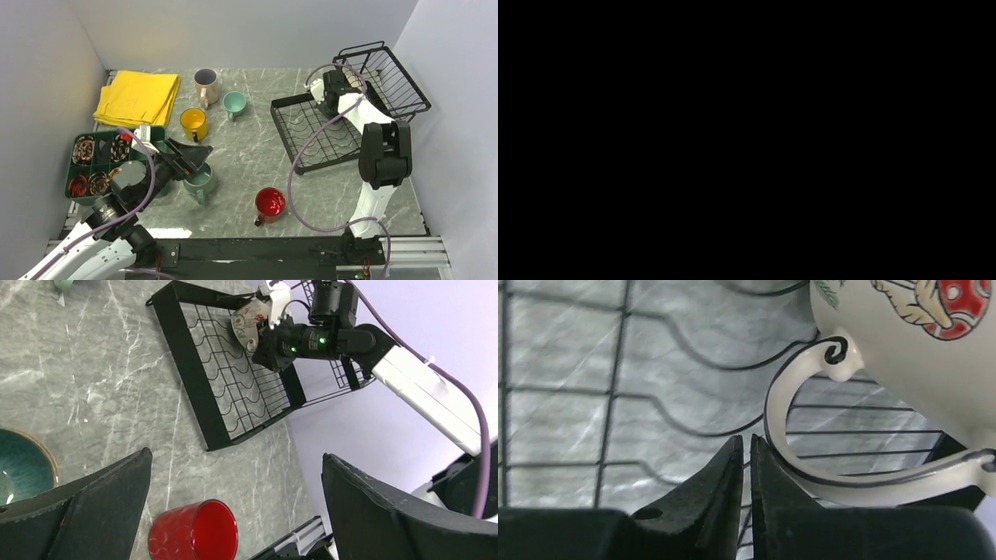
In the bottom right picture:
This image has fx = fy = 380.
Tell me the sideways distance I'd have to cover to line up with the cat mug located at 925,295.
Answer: Right: 2.3 inches
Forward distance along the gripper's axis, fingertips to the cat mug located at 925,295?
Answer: 0.8 inches
